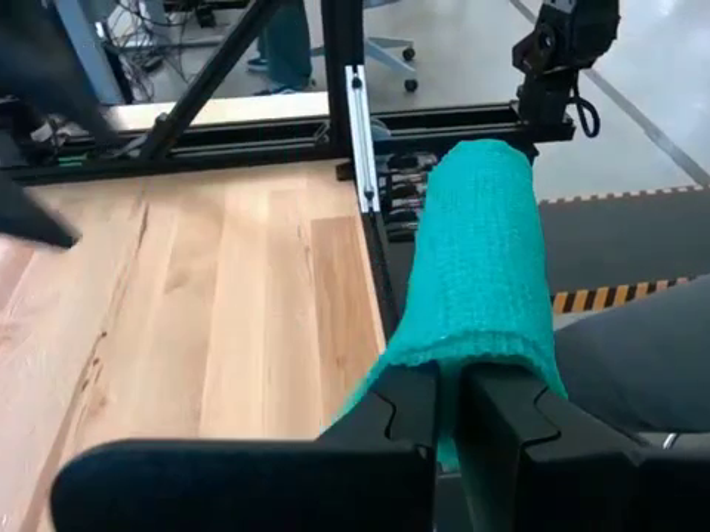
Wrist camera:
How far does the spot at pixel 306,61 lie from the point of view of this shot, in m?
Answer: 2.254 m
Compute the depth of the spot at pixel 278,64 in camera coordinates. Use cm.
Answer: 221.7 cm
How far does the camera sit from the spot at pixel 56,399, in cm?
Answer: 36.7 cm
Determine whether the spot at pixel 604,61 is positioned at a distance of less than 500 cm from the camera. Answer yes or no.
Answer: Yes
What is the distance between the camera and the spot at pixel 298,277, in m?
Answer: 0.443 m
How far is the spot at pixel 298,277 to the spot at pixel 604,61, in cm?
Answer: 285.1 cm
